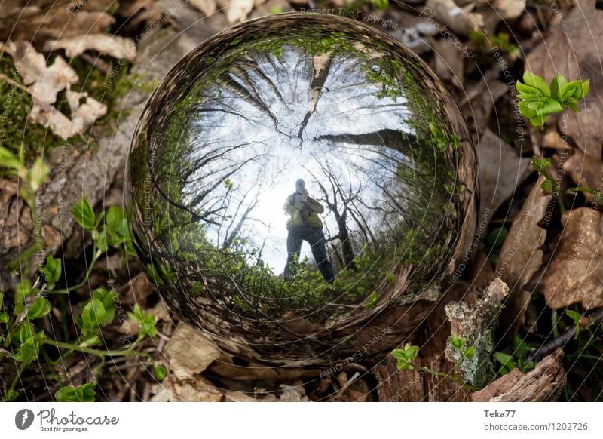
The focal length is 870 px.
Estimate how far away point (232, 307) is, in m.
0.19
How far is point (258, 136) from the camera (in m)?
0.18
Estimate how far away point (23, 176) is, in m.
0.24
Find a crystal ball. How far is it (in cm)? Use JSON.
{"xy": [300, 188], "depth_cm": 17.4}
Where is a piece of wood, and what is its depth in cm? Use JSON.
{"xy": [528, 383], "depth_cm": 20.4}
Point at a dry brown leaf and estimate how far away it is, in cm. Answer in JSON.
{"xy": [523, 254], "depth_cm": 22.4}
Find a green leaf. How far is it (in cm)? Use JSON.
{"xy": [76, 393], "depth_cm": 21.2}
